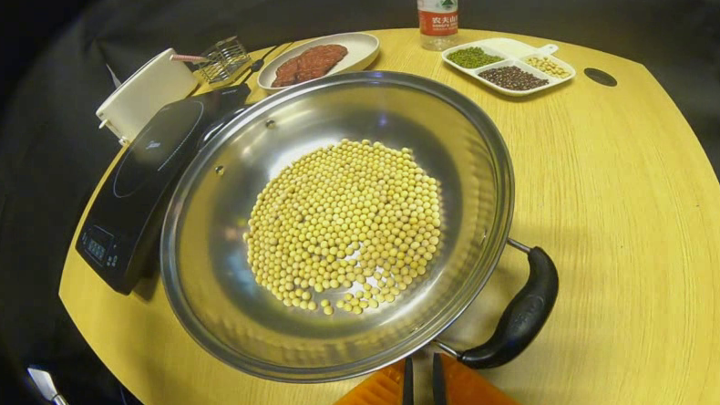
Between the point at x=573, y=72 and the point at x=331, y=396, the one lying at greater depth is the point at x=573, y=72.
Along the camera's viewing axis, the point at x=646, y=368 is 10.3 centimetres out.
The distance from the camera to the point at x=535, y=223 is 21.0 centimetres.
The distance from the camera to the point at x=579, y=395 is 11.7 centimetres.
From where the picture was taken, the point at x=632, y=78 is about 28.0 centimetres away.
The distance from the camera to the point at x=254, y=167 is 27.6 centimetres.
